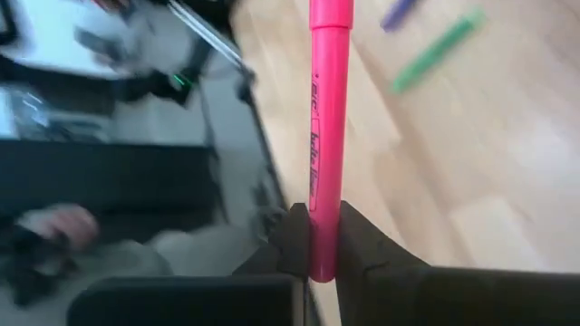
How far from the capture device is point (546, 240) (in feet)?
0.636

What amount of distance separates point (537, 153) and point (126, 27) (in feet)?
19.150

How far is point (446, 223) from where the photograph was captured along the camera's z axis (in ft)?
0.804

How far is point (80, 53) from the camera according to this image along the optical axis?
4.562 m

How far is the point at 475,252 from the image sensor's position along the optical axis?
0.227m

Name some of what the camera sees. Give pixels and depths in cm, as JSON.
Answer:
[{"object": "marker", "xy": [328, 108], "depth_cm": 7.9}]

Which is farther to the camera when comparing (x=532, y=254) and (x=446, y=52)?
(x=446, y=52)

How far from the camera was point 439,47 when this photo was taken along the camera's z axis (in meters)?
0.252

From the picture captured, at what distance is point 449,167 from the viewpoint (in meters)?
0.245

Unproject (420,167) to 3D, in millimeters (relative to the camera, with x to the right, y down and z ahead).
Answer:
(121, 3, 264)

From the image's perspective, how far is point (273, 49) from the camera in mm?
458

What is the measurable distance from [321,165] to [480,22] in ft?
0.759

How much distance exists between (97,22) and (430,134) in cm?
568.8

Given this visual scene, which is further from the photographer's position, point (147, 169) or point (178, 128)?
point (178, 128)

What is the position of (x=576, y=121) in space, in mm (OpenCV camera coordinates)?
(183, -27, 184)

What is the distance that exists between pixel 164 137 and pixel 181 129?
61.2cm

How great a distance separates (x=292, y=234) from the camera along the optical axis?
76mm

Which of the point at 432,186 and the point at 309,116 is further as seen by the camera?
the point at 309,116
